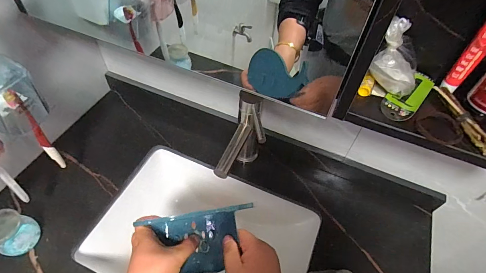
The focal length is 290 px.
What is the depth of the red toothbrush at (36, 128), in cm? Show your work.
Edges: (6, 90), (62, 168)
True size parallel to the image plane: about 15.2 cm
Apparent size = sqrt((62 - 6)^2 + (168 - 90)^2) = 96 px
Distance = focal length * true size / apparent size = 290 * 15.2 / 96 = 45.9 cm
